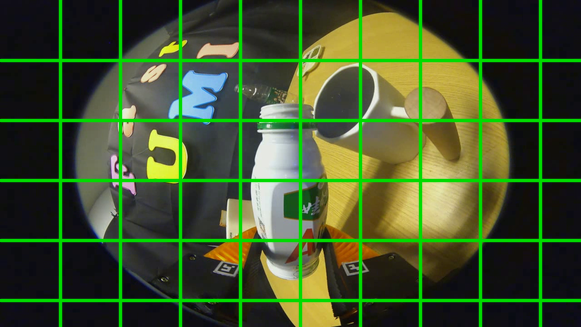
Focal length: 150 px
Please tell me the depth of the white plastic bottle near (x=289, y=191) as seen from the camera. approx. 0.08 m
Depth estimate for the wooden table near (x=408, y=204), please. approx. 0.12 m
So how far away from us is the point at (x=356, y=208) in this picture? approx. 0.19 m
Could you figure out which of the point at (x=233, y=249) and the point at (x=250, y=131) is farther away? the point at (x=250, y=131)
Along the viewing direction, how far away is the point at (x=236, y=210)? approx. 0.48 m
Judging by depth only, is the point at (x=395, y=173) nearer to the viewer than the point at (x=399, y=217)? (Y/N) N
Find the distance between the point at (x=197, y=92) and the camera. approx. 0.57 m
